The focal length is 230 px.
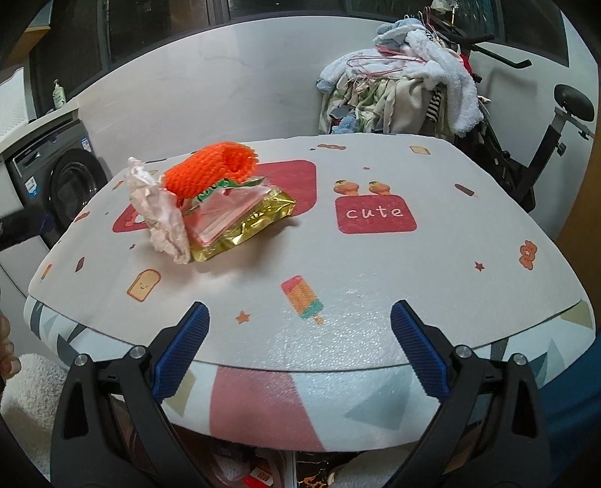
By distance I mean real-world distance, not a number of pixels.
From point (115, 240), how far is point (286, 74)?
1081mm

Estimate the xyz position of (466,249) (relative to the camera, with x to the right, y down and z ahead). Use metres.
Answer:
(0.181, 0.010, 0.205)

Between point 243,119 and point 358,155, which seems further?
point 243,119

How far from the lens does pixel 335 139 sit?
1.569 feet

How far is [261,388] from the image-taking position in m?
0.140

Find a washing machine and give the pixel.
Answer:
[56, 184]

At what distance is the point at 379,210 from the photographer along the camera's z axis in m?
0.271

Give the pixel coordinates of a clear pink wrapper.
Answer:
[229,210]

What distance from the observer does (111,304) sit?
7.87 inches

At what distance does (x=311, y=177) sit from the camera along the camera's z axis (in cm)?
35.0

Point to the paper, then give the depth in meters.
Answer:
(162, 210), 0.175 meters

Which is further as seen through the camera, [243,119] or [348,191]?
[243,119]

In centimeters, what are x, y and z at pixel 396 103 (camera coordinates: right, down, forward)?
(30.2, -43.2, 58.9)

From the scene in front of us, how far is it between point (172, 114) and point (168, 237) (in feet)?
3.651

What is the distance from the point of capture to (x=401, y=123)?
0.624 metres

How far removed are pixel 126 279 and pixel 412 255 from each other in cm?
33.4

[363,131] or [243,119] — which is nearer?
[363,131]

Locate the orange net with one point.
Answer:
(210, 173)

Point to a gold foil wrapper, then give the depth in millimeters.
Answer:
(248, 222), 237 millimeters

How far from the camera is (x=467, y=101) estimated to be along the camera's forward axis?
511mm

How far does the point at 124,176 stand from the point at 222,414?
0.682 meters

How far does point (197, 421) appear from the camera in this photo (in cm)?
12.3
